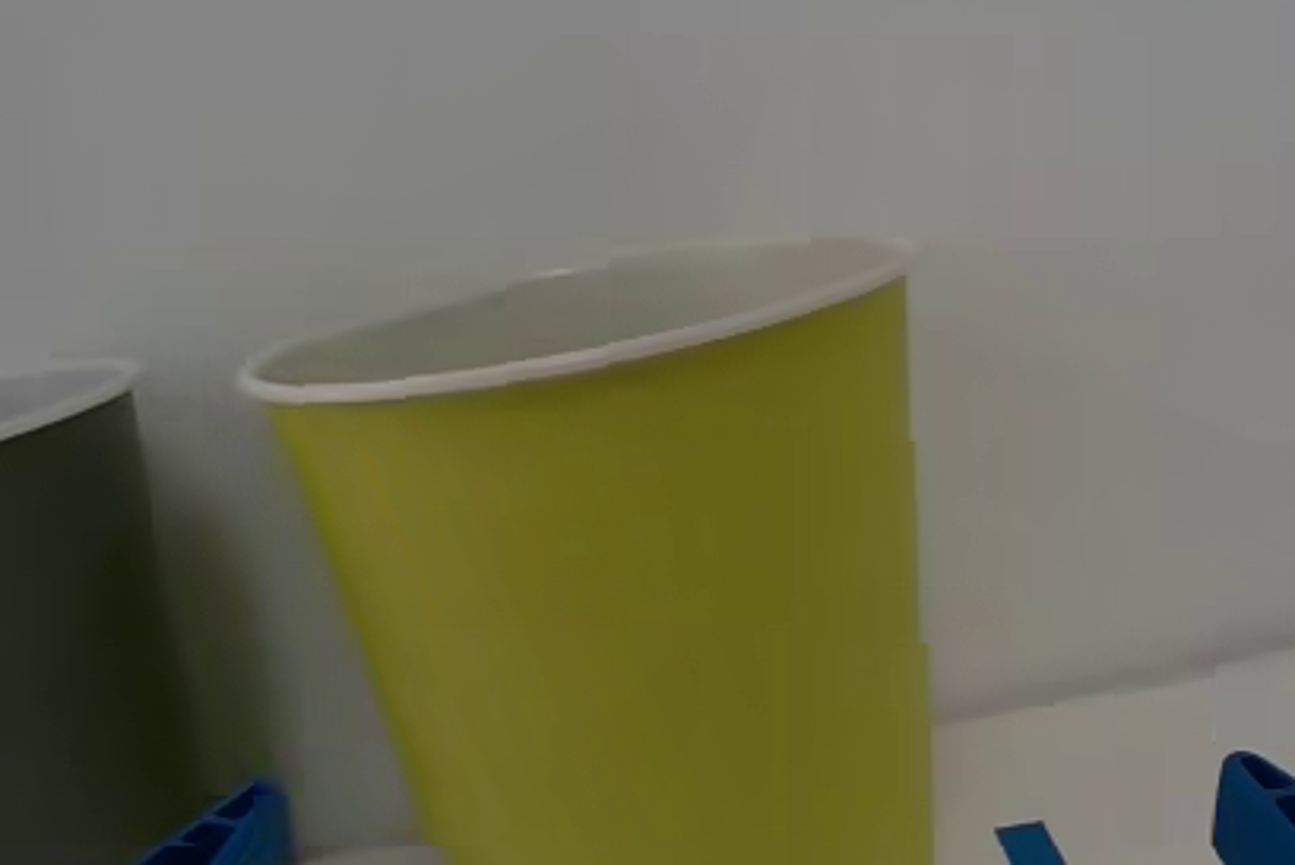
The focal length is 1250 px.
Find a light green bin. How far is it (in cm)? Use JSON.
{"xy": [641, 666], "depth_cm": 32.8}
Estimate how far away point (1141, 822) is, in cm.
46.7
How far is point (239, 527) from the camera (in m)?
0.504
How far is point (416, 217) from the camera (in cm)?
47.8
